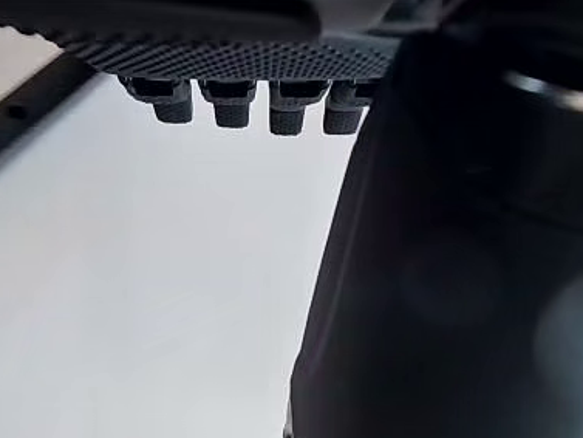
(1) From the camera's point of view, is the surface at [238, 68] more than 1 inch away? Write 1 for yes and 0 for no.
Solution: 1
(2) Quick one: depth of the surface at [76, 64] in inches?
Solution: 10.9
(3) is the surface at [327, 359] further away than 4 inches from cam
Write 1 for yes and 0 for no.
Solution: 0
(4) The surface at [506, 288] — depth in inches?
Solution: 2.0
